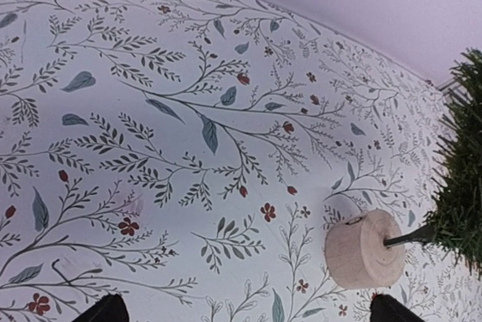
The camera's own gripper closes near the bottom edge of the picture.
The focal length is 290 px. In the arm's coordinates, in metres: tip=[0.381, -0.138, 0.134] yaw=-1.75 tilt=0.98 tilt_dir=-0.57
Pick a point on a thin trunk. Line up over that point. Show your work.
Thin trunk: at (422, 235)
Where the gripper would land: (162, 300)
Error right in the image: about 0.198 m
Error up in the image: about 0.048 m
Image right, in the arm's axes = (cos(yaw), sin(yaw)) = (cos(-1.75), sin(-1.75)) = (-0.178, -0.984)
Image up, in the arm's axes = (-sin(yaw), cos(yaw)) = (0.984, -0.178)
Move = error right * image right + error up * image up = 0.198 * (-0.178, -0.984) + 0.048 * (0.984, -0.178) = (0.012, -0.203) m
Goal = tip + move = (0.381, -0.138) + (0.012, -0.203) = (0.393, -0.341) m
Distance to move = sqrt(0.012^2 + (-0.203)^2) = 0.203 m
Lined up to begin with (within 0.02 m)? 0.203 >= 0.02, so no
